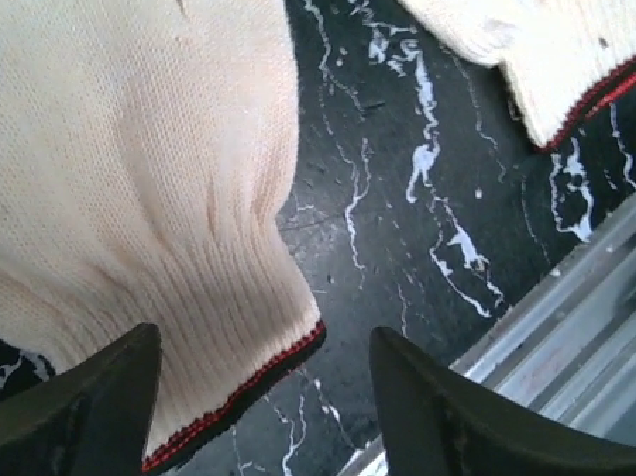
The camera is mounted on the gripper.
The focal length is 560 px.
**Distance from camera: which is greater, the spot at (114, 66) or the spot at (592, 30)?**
The spot at (592, 30)

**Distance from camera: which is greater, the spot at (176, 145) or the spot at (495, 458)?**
The spot at (176, 145)

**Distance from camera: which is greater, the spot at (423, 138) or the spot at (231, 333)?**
The spot at (423, 138)

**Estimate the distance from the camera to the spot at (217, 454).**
0.171 m

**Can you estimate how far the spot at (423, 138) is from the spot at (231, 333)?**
0.096 m

